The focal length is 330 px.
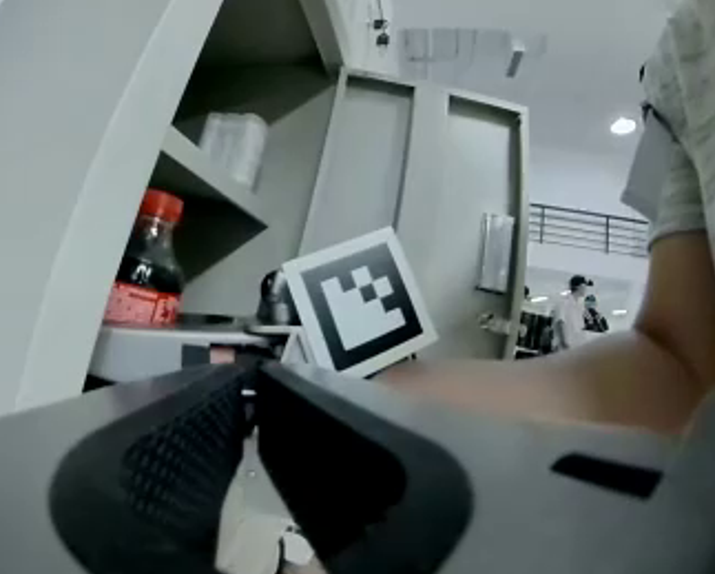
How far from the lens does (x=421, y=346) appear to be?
18.1 cm

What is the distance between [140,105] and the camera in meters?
0.101

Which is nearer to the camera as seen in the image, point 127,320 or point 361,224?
point 127,320

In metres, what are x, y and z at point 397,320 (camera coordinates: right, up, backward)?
(0.020, -0.017, -0.178)

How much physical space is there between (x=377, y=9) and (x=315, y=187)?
435 millimetres

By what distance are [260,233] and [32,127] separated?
28.6cm

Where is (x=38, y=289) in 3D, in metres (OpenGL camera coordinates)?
(-0.110, -0.008, -0.085)

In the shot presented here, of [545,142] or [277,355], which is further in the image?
[545,142]

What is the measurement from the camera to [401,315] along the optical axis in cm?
18.0

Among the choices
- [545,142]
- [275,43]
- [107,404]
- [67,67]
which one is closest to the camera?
[107,404]

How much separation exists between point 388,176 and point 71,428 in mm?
377

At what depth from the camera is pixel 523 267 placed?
38.8cm

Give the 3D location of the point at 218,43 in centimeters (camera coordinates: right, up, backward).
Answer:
(-17.6, 33.3, -34.9)

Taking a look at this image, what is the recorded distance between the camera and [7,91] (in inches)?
4.28

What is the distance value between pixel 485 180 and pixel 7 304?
45.4 centimetres

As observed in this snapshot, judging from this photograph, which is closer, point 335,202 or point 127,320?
point 127,320

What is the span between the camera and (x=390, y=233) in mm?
183

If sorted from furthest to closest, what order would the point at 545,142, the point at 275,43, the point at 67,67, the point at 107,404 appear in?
the point at 545,142 > the point at 275,43 > the point at 67,67 > the point at 107,404

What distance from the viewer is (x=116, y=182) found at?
102 millimetres

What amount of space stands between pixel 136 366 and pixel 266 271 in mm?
244

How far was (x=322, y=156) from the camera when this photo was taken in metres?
0.364

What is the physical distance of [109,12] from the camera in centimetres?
10.1

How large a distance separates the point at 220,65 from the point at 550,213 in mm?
5828
